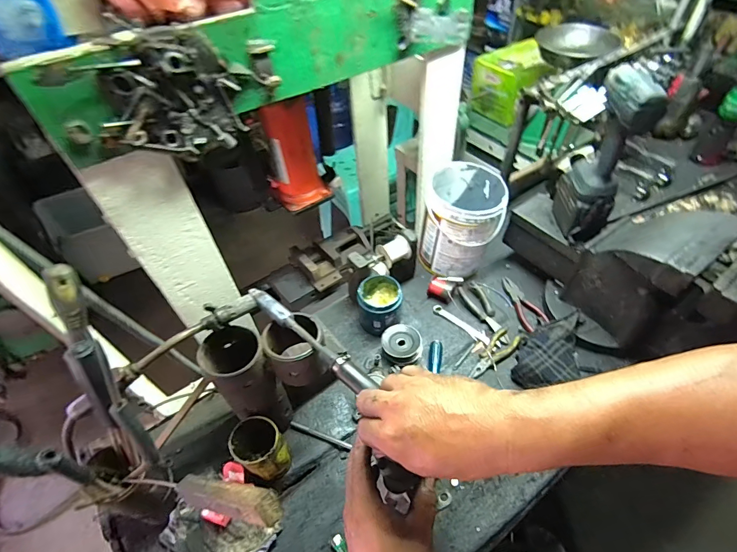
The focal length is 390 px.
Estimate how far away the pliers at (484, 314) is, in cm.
89.4
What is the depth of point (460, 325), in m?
0.88
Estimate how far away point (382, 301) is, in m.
0.80
